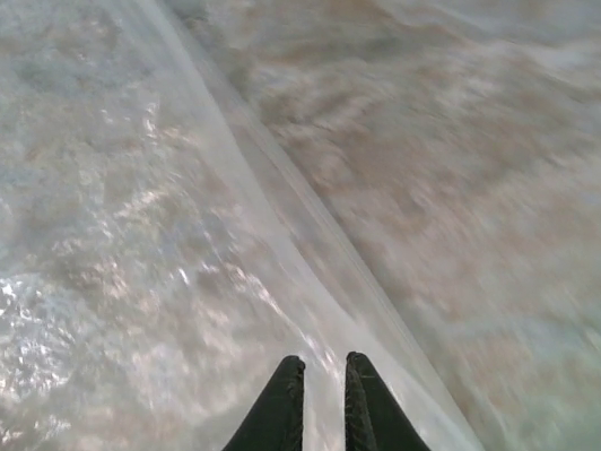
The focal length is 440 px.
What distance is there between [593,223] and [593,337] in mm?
44

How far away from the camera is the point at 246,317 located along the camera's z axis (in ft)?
0.491

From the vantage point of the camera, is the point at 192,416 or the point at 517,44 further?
the point at 192,416

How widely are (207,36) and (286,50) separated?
0.075ft

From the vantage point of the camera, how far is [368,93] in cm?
13.2

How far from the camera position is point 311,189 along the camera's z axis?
0.139 m

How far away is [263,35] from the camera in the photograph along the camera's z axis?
0.128m

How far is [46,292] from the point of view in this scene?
0.477 ft

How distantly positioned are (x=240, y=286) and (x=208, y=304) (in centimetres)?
1.2

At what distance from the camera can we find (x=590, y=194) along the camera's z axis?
0.467 ft

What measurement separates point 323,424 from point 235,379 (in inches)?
1.44

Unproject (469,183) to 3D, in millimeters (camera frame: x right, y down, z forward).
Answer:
(54, -13, 140)

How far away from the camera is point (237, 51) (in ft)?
0.423

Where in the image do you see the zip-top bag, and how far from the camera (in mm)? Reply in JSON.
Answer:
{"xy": [95, 235], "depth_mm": 141}

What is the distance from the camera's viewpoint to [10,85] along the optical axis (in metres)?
0.130

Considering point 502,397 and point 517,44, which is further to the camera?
point 502,397

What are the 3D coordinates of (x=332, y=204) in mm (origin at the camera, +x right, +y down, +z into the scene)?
(10, -7, 141)
